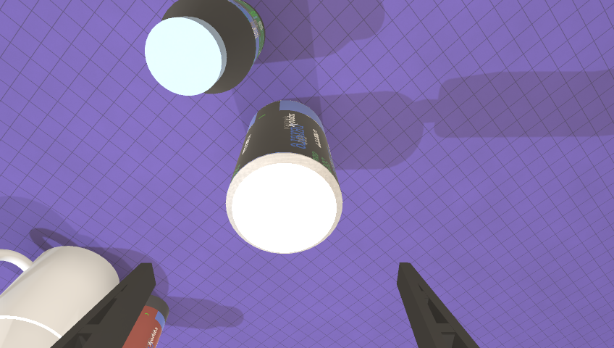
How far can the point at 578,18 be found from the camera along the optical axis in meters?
0.27

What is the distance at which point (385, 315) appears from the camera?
0.40 metres

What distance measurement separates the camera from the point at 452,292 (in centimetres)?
39.3

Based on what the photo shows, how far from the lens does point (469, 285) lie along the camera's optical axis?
38.9cm

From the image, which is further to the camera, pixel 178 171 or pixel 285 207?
pixel 178 171

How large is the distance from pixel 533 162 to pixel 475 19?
0.485 ft

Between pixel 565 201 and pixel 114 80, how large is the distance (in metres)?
0.43

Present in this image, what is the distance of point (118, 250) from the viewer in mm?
347

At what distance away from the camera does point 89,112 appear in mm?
287

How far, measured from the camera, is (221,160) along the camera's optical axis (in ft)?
1.02

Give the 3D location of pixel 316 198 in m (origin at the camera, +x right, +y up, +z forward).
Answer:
(0.005, -0.013, 0.191)

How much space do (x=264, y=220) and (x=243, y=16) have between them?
0.355 ft

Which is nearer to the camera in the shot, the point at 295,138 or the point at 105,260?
the point at 295,138

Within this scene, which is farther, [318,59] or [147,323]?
[147,323]

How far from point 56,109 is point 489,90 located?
1.178 feet

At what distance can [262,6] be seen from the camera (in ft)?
0.85

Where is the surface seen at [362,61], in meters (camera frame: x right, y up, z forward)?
(0.044, 0.090, 0.279)
